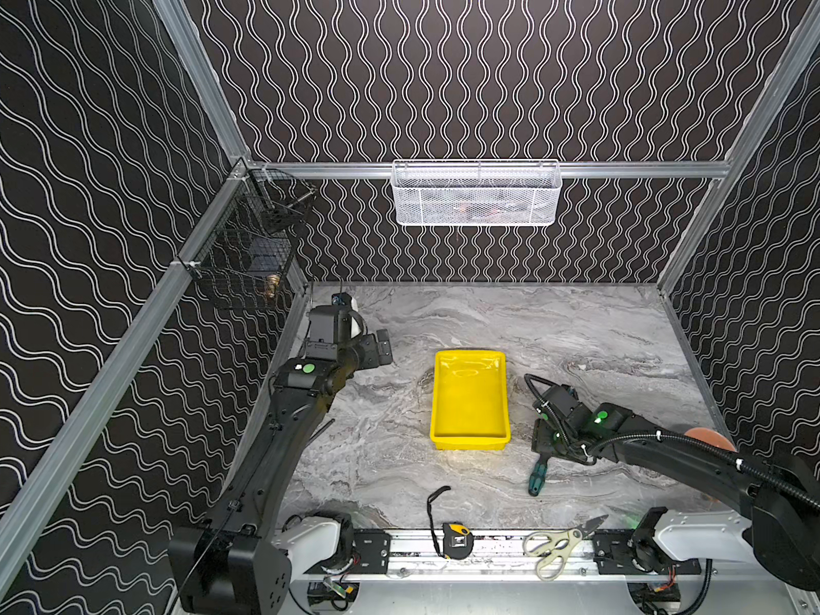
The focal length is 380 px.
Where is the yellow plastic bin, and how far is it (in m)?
(470, 406), 0.971 m
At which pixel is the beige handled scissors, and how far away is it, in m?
(551, 549), 0.763 m
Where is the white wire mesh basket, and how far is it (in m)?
(459, 186), 0.606 m
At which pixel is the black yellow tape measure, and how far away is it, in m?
(458, 539), 0.748 m
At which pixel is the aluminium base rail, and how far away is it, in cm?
(561, 553), 75.5 cm
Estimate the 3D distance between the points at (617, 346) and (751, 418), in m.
0.340
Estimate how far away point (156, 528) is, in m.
0.684
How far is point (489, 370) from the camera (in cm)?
103.0
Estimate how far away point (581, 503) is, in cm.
82.4
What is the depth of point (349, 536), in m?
0.682
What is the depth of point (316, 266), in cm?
121.7
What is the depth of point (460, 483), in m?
0.850
